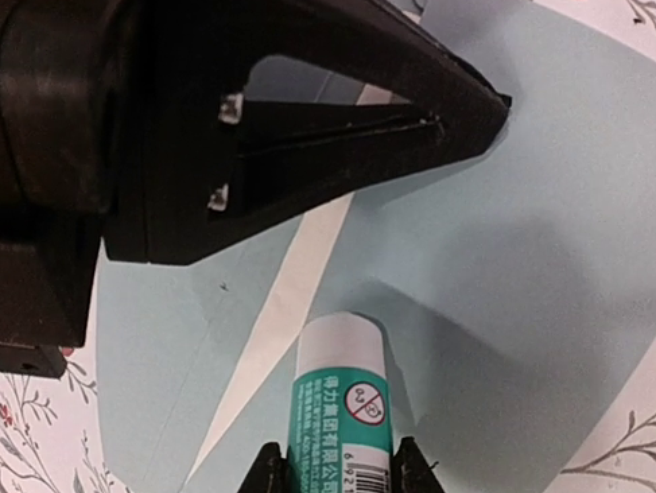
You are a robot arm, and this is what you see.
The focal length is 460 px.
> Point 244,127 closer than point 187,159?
No
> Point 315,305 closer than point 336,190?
No
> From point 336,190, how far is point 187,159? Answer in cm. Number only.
3.6
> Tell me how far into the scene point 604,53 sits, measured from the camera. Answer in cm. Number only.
9.5
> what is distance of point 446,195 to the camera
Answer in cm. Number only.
11.3
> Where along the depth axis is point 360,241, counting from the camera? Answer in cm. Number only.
12.2
